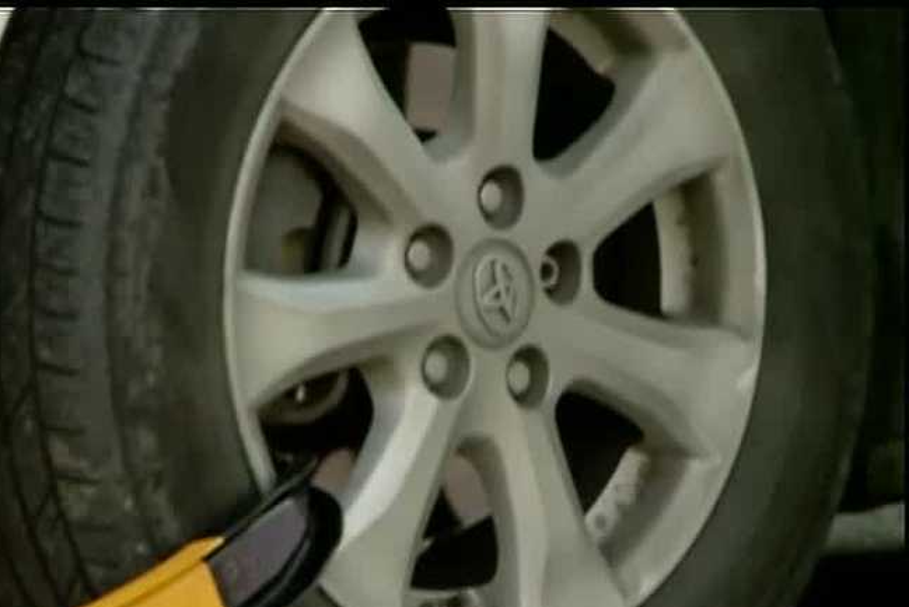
Estimate how far from the lens the wheel hub center cap seen at (x=496, y=293) is.
(a) 4.42m (b) 9.43m (c) 2.07m
(c) 2.07m
With the gripper opened to 0.05m, will the wheel hub center cap seen at (x=496, y=293) fit between the fingers?
(a) No (b) Yes
(a) No
Please determine how far apart the wheel spoke seen at (x=542, y=534) and the wheel hub center cap seen at (x=496, y=293) are.
(a) 0.05m (b) 0.17m (c) 0.09m
(b) 0.17m
